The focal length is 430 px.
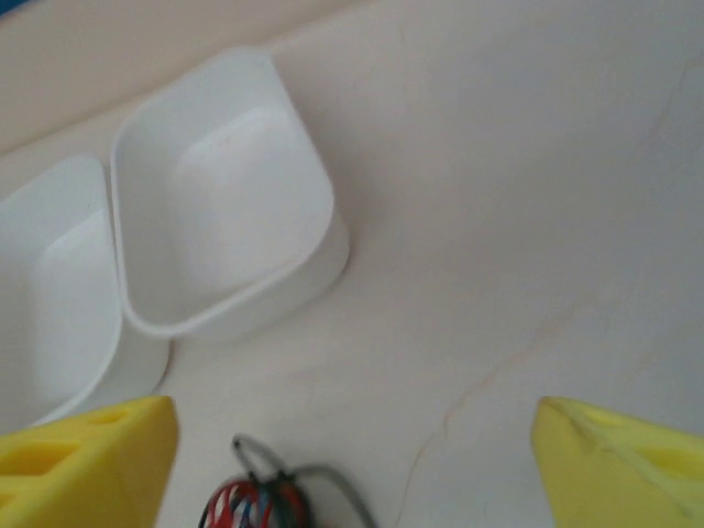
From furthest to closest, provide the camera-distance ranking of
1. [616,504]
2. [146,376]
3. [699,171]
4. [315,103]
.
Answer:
[315,103] → [146,376] → [699,171] → [616,504]

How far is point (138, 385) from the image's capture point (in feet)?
0.99

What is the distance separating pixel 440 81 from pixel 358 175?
10.8 cm

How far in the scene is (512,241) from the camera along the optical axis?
0.921 ft

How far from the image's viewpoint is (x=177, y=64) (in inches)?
19.74

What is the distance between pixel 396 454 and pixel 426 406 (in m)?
0.03

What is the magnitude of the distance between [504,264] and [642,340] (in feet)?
0.28

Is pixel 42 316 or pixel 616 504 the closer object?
pixel 616 504

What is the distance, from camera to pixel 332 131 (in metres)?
0.38

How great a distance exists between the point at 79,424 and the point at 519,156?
0.995ft

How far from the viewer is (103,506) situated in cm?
6.9

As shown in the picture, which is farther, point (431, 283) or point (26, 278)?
point (26, 278)

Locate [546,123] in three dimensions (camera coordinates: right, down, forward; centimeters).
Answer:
(14.1, -10.1, 30.9)

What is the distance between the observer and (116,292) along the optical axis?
29.6 centimetres

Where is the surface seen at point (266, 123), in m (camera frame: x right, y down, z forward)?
(-0.079, -0.134, 0.412)

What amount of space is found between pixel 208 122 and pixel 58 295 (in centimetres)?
22.1

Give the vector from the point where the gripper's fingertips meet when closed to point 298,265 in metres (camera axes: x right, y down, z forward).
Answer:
(-0.031, -0.033, 0.159)

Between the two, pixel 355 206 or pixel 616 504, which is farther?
pixel 355 206

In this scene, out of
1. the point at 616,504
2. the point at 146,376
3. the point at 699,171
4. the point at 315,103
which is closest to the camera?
the point at 616,504

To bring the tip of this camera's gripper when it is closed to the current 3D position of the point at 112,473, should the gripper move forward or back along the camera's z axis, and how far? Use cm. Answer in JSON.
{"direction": "back", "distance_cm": 2.2}

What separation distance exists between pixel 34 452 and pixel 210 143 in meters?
0.39

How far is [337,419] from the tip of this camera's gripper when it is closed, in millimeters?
189

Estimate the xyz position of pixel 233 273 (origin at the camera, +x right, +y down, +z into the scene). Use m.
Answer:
(-0.093, 0.007, 0.348)

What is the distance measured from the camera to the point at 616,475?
6.6 centimetres

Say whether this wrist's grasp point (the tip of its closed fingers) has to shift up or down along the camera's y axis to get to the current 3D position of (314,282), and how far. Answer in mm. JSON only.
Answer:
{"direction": "up", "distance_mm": 22}

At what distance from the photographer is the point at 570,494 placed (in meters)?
0.08

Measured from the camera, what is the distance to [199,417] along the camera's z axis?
12.06 inches
